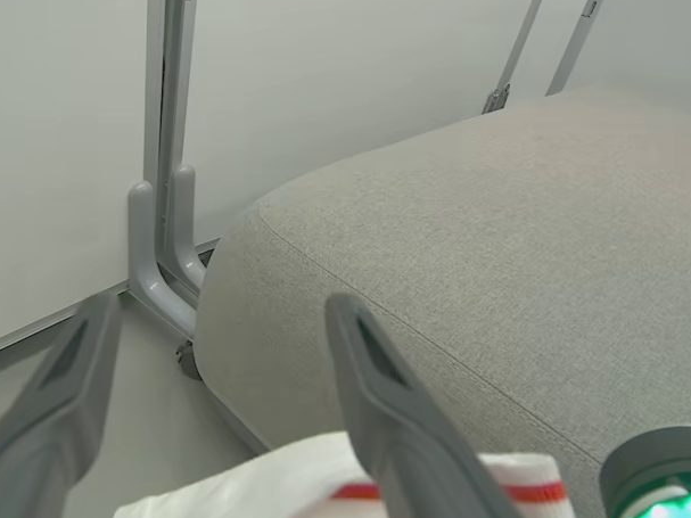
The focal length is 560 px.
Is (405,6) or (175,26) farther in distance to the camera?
(405,6)

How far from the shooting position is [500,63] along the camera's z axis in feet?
4.948

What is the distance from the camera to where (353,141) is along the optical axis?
1136mm

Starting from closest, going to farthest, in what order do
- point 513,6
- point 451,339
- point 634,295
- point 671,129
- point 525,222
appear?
point 451,339 → point 634,295 → point 525,222 → point 671,129 → point 513,6

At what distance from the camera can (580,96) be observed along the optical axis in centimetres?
108.2

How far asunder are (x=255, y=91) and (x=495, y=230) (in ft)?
1.489

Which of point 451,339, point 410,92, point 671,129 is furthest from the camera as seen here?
point 410,92

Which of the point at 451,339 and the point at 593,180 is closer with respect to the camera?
the point at 451,339

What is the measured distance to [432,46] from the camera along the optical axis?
3.891ft

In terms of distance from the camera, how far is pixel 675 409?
1.350 ft

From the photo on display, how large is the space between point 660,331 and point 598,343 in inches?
2.39

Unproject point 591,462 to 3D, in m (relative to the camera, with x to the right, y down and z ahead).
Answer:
(0.157, 0.133, 0.390)

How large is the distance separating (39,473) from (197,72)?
733 millimetres

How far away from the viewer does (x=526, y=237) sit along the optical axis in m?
0.544

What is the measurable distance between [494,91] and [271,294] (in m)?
1.268

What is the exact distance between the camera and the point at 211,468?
67.2cm

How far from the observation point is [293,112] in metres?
0.933

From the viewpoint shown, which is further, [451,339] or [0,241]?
[0,241]

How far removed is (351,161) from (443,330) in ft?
0.933

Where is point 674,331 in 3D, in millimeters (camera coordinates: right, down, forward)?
(249, 56, 474)

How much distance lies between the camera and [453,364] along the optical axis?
0.436 m

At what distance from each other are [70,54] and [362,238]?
0.369 metres

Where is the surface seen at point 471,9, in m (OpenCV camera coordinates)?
(0.259, -0.525, 1.243)
